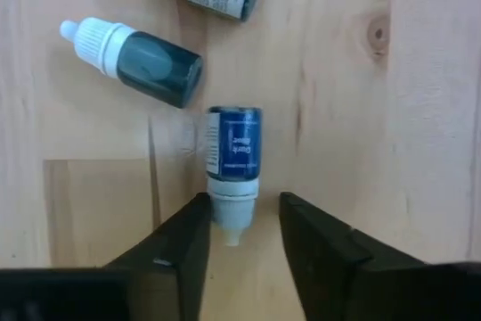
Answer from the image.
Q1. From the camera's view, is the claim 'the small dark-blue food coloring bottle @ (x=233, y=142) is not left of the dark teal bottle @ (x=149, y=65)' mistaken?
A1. no

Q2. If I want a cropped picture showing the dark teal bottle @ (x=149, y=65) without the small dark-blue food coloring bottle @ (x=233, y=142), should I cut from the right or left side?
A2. right

